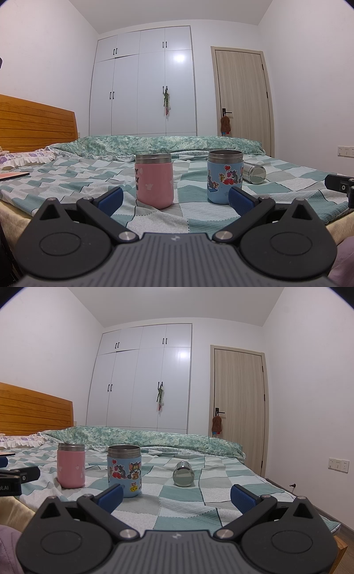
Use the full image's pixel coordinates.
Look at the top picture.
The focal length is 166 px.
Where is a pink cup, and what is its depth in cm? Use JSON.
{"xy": [154, 180], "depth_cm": 32.4}
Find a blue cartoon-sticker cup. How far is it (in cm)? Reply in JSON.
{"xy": [225, 179], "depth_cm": 32.6}
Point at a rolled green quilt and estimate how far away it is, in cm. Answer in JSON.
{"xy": [167, 144], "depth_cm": 121.8}
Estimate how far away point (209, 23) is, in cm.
235.5
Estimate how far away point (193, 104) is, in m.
2.378
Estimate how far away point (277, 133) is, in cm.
229.8
